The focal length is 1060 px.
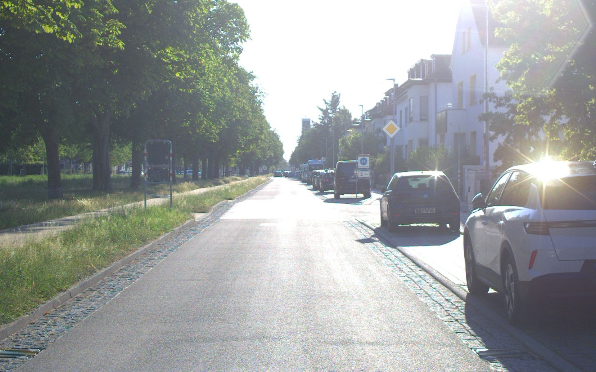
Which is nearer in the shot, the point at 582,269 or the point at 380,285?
the point at 582,269

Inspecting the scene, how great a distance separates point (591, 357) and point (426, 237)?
14.9m

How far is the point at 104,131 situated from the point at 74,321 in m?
39.2

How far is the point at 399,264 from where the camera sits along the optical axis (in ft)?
58.8

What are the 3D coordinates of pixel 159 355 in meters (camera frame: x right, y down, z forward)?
(-1.17, 1.47, 9.07)

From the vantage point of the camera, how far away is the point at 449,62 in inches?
2937

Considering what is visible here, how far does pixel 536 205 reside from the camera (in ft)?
34.2

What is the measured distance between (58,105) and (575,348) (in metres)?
32.1

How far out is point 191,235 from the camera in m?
24.8

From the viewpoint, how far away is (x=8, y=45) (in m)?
29.9

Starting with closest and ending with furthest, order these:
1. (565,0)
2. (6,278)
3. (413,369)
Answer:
(413,369) → (6,278) → (565,0)

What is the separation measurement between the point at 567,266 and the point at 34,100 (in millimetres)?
27659

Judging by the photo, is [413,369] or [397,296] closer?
[413,369]

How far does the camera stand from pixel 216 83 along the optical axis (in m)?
59.4

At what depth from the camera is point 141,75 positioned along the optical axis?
37.2 m

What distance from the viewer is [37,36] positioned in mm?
29384

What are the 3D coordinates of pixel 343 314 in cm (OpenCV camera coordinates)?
(53, 145, 1173)

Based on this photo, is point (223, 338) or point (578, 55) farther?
point (578, 55)

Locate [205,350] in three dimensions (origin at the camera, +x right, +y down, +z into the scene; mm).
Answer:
(-794, 1463, 9318)

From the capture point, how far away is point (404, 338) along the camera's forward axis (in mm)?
10186

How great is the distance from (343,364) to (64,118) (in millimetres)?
27932

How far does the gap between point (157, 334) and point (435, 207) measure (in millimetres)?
15933

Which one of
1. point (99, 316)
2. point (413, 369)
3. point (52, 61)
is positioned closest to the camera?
point (413, 369)
